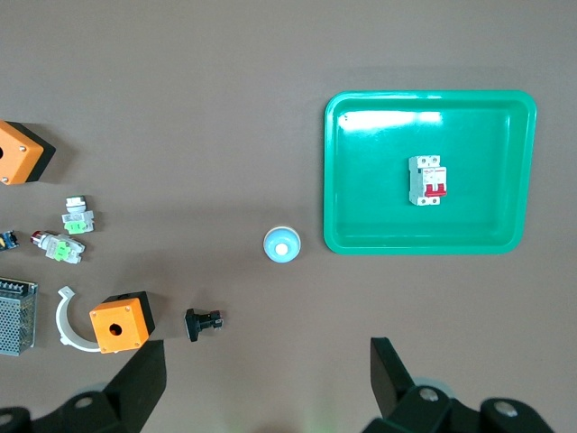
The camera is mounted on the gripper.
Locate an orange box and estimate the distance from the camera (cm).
[20, 153], 52.4 cm

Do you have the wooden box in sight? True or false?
false

